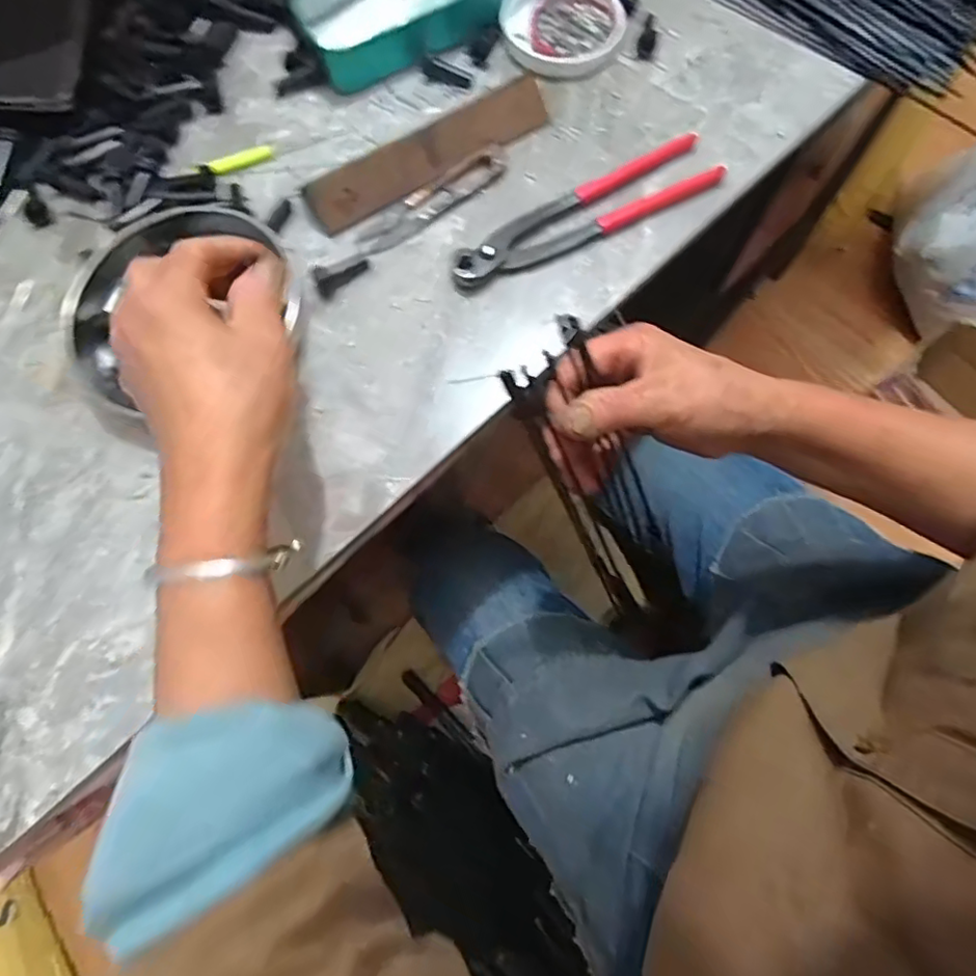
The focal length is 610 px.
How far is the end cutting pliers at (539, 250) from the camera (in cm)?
40.8
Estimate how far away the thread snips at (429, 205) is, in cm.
41.7
